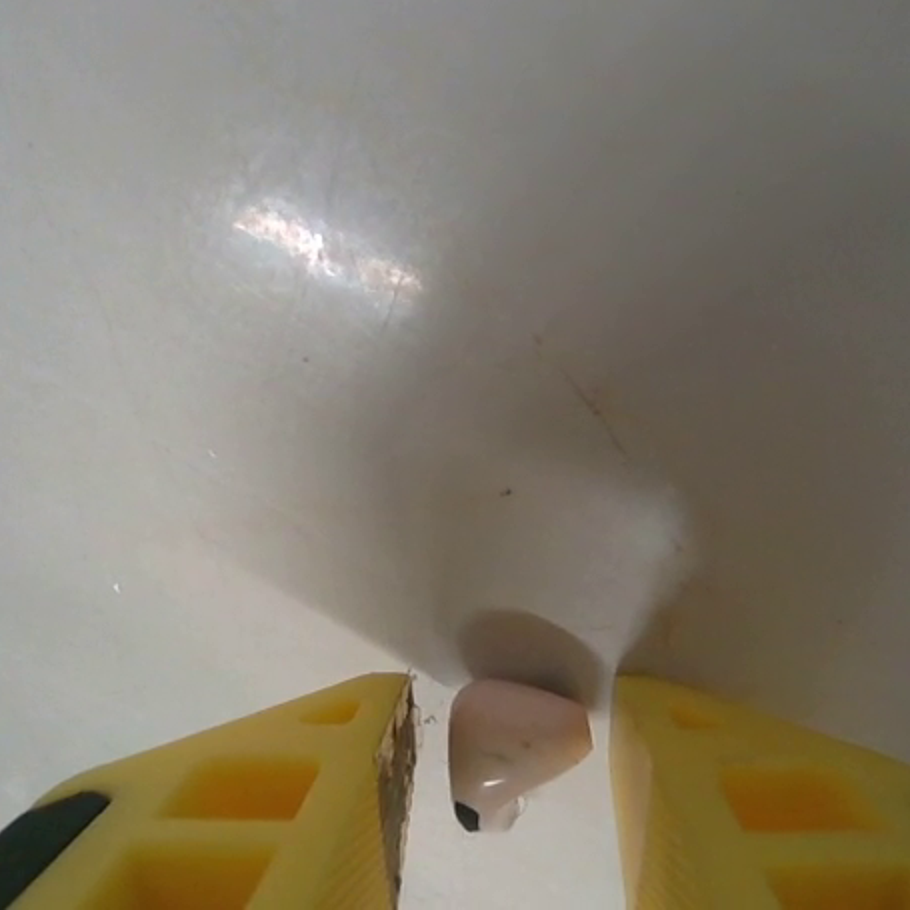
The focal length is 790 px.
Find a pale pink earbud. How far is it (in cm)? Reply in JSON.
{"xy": [517, 735], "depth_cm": 8.7}
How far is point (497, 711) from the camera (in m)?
0.09
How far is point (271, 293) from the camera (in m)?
0.07
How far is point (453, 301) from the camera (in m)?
0.07
